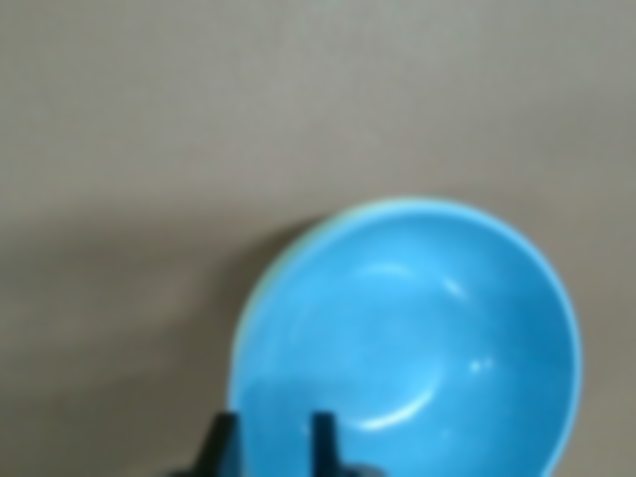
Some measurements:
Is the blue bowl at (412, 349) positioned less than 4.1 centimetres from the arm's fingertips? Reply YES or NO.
NO.
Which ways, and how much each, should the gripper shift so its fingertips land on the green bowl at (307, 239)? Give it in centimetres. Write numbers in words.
One centimetre right, six centimetres up, three centimetres forward.
